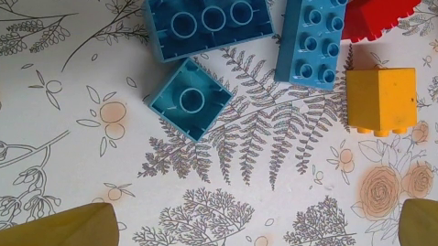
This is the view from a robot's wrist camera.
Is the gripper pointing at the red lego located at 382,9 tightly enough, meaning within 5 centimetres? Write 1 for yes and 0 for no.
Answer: 0
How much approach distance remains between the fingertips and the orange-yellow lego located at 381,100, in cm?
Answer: 12.5
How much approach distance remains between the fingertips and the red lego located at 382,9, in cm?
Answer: 14.8
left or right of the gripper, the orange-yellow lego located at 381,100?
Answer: right
